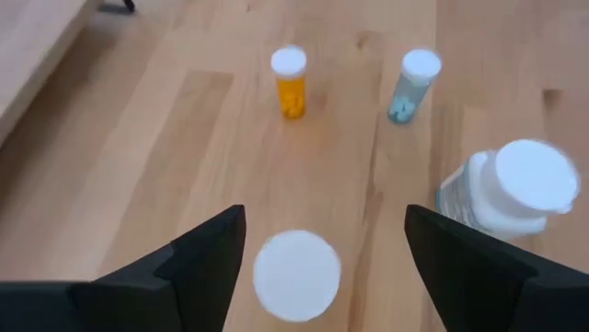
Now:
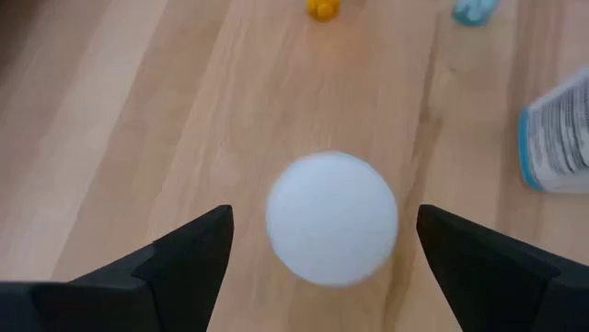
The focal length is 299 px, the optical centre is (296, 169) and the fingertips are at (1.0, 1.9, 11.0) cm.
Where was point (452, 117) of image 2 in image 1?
[390, 191]
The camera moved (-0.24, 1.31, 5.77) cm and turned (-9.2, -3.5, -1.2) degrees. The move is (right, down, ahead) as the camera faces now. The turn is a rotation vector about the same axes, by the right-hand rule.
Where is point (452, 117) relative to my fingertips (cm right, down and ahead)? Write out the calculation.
Match in image 1: (390, 191)
Lens distortion: small
With the camera's turn undone = (390, 191) rotated by (9.2, 3.5, 1.2) degrees = (411, 145)
Shift in x = 411 - 452 = -41 px
Pixels from centre = 411 - 296 = 115 px
Depth = (focal length * move right - pixels from centre * move ahead) / shift = (299 * (-0.24) - 115 * 5.77) / (-41) = (-71.76 - 663.55) / (-41) = -735.31 / (-41) = 17.9 cm
Right of the camera = (x - centre x) * depth / focal length = (452 - 296) * 17.9 / 299 = 9.3 cm
Down from the camera = (y - centre y) * depth / focal length = (117 - 169) * 17.9 / 299 = -3.1 cm
Offset = (right, down, depth) - fingertips = (9.3, -3.1, 17.9) - (1.0, 1.9, 11.0) = (8.3, -5.0, 6.9) cm
Is that point where the fingertips would close? no
